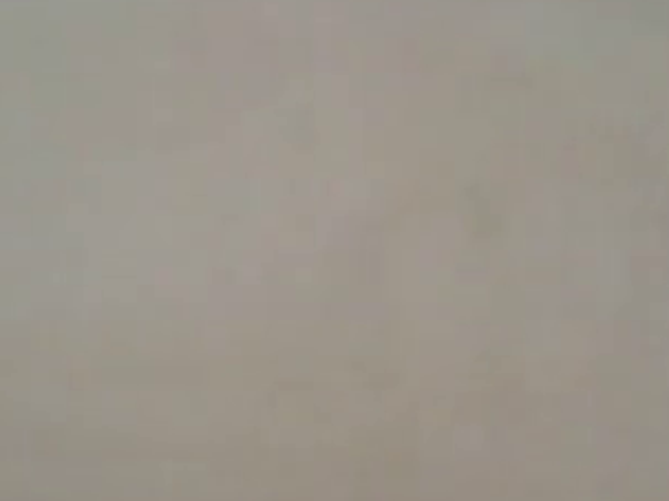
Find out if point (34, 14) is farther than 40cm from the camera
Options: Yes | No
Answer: No
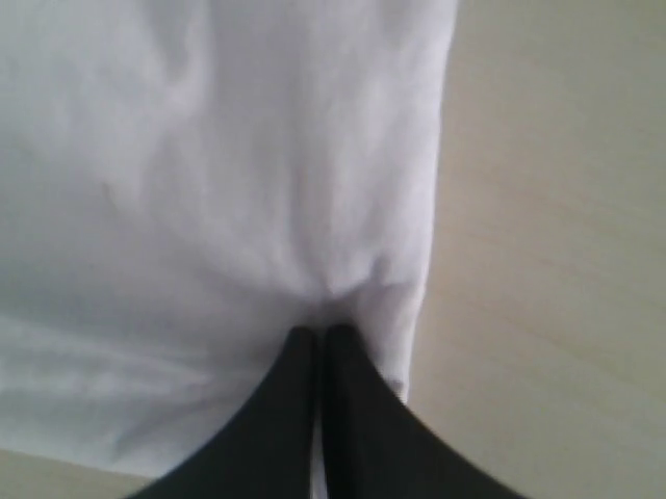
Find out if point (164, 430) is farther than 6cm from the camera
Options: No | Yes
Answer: Yes
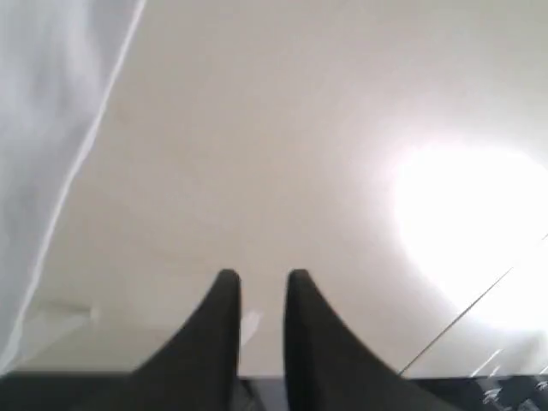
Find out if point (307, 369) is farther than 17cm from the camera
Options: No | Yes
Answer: No
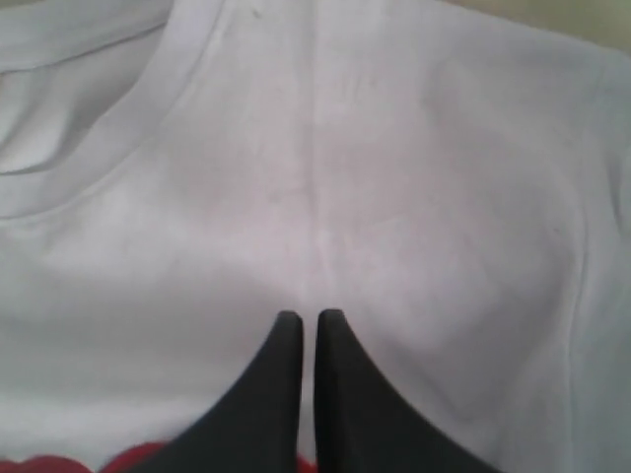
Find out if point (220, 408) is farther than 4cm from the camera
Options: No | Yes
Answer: Yes
